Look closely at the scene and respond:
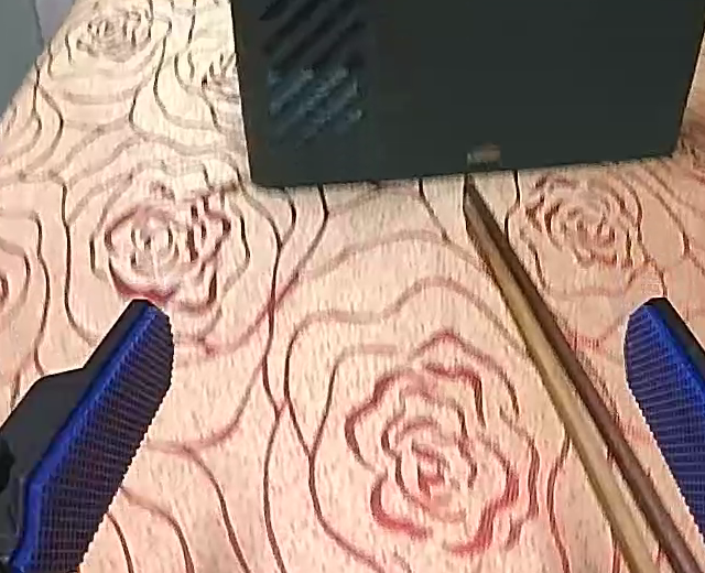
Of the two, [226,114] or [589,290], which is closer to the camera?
[589,290]

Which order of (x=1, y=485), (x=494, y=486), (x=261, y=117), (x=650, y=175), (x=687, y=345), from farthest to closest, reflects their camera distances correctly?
(x=650, y=175), (x=261, y=117), (x=494, y=486), (x=687, y=345), (x=1, y=485)

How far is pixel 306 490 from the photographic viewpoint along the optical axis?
19.7 cm

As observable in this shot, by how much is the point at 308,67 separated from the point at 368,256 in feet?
0.254

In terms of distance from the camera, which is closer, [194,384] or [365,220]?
[194,384]

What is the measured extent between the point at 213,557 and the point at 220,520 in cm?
1.2

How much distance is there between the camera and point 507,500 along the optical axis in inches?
7.52

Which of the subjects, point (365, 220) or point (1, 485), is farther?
point (365, 220)

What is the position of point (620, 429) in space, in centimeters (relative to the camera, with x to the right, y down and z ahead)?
(8.4, 4.9, 20.4)

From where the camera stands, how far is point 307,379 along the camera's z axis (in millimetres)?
226

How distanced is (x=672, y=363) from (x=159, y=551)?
0.486 ft

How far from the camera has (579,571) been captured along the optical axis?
0.568ft

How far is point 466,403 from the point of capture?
0.712 ft

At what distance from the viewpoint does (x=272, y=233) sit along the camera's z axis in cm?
27.7

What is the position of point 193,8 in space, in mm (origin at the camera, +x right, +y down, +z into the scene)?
(-116, -193, 445)

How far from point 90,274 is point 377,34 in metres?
0.149

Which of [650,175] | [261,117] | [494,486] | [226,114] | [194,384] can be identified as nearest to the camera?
[494,486]

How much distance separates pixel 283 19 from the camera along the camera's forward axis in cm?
23.9

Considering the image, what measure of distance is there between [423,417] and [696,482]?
13.1cm

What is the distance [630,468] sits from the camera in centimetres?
19.2

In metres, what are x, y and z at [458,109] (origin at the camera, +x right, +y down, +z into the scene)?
(0.044, -0.073, 0.275)

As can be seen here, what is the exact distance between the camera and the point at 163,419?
0.214 m

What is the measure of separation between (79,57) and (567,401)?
35.5 cm
